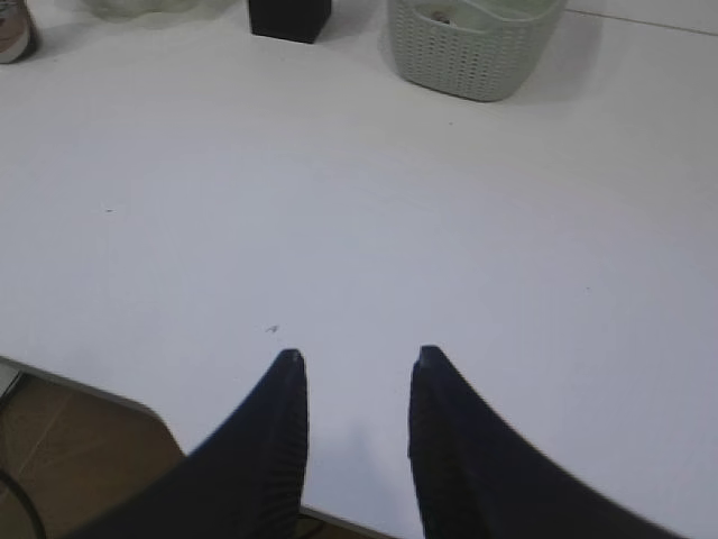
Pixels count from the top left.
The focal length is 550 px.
tcp to the basket at x=475, y=49 along the approach axis, how far 0.404 m
In the eye-in-hand camera, how far vertically is the basket at x=475, y=49 from the gripper's approach line? up: 0.031 m
The gripper must shift which way to line up with the basket at x=475, y=49, left or right? right
